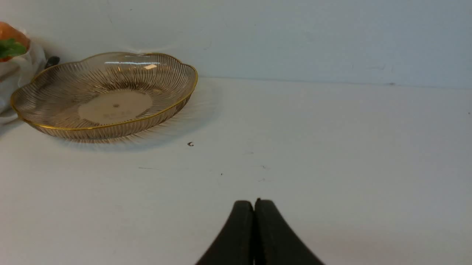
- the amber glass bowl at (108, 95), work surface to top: 38 mm
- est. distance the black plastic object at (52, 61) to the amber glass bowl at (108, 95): 141 mm
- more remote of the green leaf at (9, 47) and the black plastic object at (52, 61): the black plastic object
